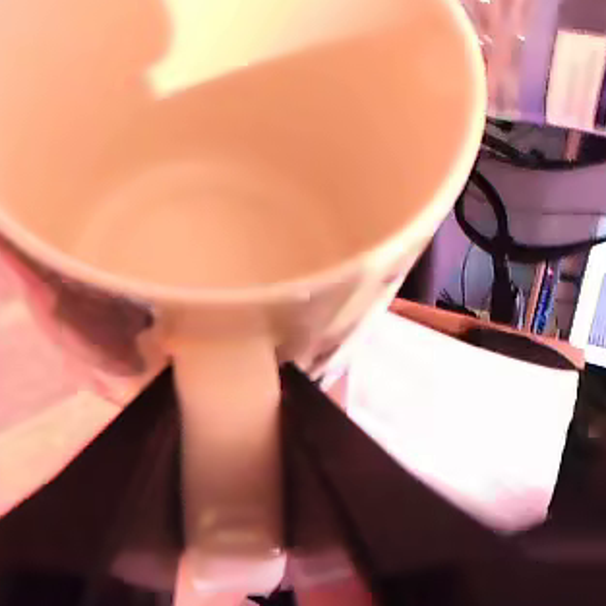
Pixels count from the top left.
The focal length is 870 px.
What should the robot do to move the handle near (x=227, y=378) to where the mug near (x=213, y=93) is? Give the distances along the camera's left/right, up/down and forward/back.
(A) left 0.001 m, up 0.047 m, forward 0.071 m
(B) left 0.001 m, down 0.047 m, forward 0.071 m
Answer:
(A) left 0.001 m, up 0.047 m, forward 0.071 m
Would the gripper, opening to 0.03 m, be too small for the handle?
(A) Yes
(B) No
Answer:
(B) No
